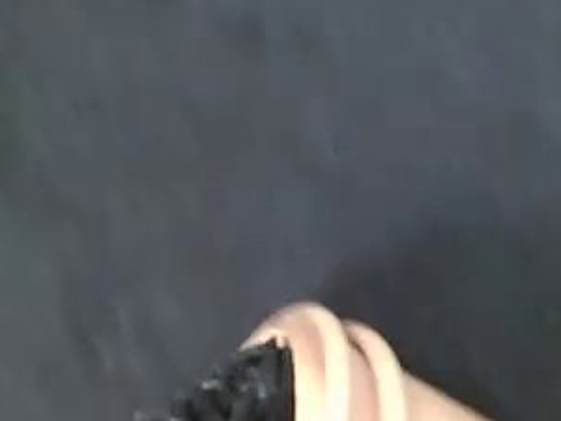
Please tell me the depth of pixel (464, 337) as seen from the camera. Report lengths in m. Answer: 0.148
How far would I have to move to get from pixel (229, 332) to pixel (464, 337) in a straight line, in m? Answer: 0.042
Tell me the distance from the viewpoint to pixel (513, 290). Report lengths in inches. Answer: 5.8
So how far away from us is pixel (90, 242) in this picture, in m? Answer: 0.147
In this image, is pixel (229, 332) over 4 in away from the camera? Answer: yes
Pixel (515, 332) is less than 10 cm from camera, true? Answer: no
